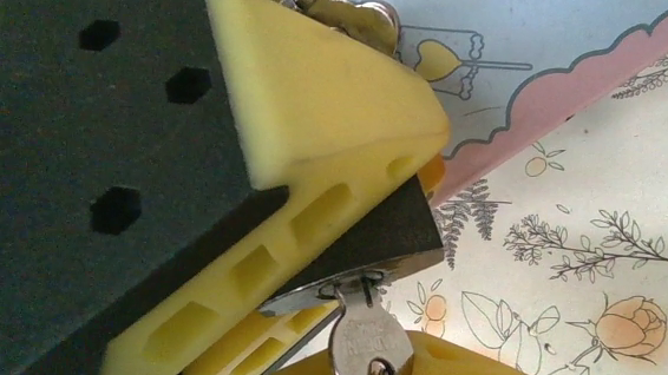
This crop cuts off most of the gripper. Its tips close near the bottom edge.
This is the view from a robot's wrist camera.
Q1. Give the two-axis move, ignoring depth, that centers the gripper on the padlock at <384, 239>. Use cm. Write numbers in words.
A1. left: zero centimetres; up: three centimetres

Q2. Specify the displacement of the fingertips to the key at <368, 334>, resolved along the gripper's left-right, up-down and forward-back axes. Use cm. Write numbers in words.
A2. left: zero centimetres; up: two centimetres; back: one centimetre

